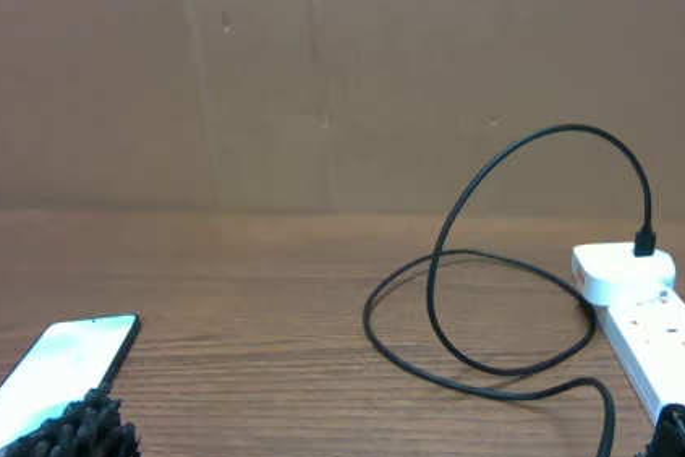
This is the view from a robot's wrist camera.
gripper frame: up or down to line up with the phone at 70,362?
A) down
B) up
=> A
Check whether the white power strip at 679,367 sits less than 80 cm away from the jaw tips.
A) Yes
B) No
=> A
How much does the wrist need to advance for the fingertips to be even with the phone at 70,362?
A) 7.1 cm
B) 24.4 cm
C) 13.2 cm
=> B
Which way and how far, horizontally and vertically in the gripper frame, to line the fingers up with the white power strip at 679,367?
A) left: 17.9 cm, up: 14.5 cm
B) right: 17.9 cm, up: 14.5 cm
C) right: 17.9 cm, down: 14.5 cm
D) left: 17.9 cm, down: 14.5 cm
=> C
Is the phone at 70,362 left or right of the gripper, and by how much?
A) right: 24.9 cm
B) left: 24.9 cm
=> B
